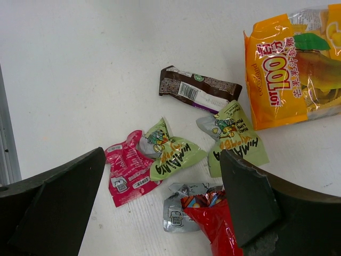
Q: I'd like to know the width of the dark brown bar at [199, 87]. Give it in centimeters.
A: 4.9 cm.
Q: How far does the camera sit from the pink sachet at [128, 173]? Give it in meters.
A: 0.308 m.
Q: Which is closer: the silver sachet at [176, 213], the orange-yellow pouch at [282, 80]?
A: The orange-yellow pouch.
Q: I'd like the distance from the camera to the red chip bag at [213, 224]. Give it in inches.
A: 8.9 in.
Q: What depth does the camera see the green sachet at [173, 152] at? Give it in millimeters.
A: 303 mm.
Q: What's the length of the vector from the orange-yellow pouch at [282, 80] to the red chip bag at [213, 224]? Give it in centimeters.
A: 18.3 cm.
